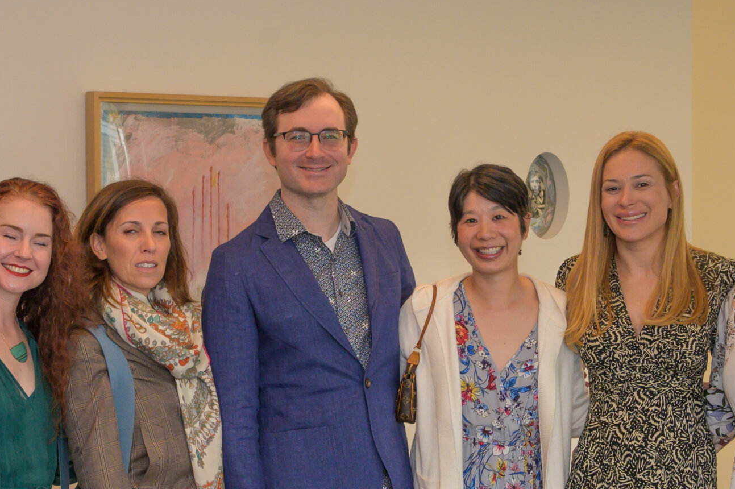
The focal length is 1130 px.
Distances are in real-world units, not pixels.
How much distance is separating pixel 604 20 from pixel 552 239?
3.60 feet

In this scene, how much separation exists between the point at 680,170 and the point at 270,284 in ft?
12.7

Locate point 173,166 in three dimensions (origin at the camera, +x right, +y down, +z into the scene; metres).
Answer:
(-0.71, -0.29, 4.17)

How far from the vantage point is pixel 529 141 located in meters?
5.37

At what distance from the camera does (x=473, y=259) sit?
2.96m

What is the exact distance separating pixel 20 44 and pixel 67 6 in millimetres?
225

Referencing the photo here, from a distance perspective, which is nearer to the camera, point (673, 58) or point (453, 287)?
point (453, 287)

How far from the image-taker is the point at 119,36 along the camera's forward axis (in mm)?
4067

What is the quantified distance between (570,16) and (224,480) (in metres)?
3.53

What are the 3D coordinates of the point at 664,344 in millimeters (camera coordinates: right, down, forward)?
(750, 256, 2918)

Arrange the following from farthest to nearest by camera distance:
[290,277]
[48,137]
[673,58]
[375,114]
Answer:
1. [673,58]
2. [375,114]
3. [48,137]
4. [290,277]

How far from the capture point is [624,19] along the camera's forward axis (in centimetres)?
578

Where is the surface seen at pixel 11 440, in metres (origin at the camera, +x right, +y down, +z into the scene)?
(-0.78, 0.43, 2.41)

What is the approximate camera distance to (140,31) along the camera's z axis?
4.12 m

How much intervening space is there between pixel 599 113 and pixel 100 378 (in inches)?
145

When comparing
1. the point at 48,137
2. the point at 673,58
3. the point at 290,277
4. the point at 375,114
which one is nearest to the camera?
the point at 290,277

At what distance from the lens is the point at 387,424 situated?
9.42 feet

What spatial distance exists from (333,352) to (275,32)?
2034 mm

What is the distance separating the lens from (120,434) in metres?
2.55

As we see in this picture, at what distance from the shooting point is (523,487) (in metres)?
2.89

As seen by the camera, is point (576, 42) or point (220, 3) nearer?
point (220, 3)

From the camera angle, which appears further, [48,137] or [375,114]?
[375,114]

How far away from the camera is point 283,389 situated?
2806 millimetres
